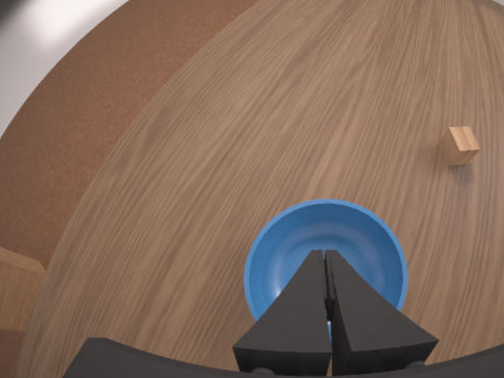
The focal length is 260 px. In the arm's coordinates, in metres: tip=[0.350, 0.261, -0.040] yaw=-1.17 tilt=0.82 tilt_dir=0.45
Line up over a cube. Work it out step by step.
Cube: at (459, 145)
Going straight down, the gripper lands at: (319, 274)
Offset right in the image ≈ 0.114 m
Offset up in the image ≈ 0.091 m
Image right, in the arm's axes = (cos(yaw), sin(yaw)) = (cos(-1.17), sin(-1.17)) = (0.390, -0.921)
Image up, in the arm's axes = (-sin(yaw), cos(yaw)) = (0.921, 0.390)
Move = offset right × image right + offset up × image up = 0.114 × (0.390, -0.921) + 0.091 × (0.921, 0.390) = (0.128, -0.070) m
Goal = tip + move = (0.350, 0.261) + (0.128, -0.070) = (0.478, 0.191) m
Distance to move = √(0.128² + (-0.070)²) = 0.146 m
Lined up already (within 0.02 m)? 0.146 ≥ 0.02, so no
